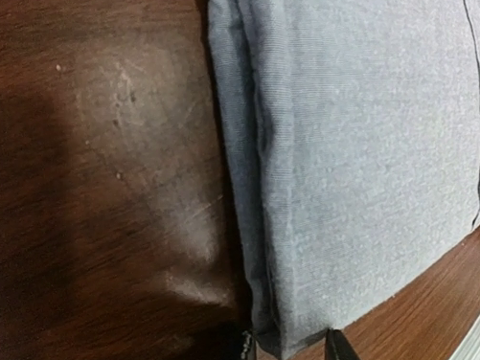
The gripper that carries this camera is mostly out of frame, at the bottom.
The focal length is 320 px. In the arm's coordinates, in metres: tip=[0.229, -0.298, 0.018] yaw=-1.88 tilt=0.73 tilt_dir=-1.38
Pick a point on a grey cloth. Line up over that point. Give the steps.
Grey cloth: pixel (367, 57)
Where the gripper would land: (290, 343)
Gap right in the picture ≈ 0.024 m
Gap up in the picture ≈ 0.090 m
Picture right, in the arm's axes = (cos(yaw), sin(yaw)) = (cos(-1.88), sin(-1.88)) = (-0.304, -0.953)
Picture up, in the arm's axes = (-sin(yaw), cos(yaw)) = (0.953, -0.304)
Move = gap right * picture right + gap up * picture up = 0.024 * (-0.304, -0.953) + 0.090 * (0.953, -0.304) = (0.078, -0.050) m
Target = tip + move = (0.229, -0.298) + (0.078, -0.050) = (0.307, -0.348) m
Length of the move = sqrt(0.078^2 + (-0.050)^2) = 0.093 m
Lined up before the move (within 0.02 m)? 0.093 >= 0.02, so no
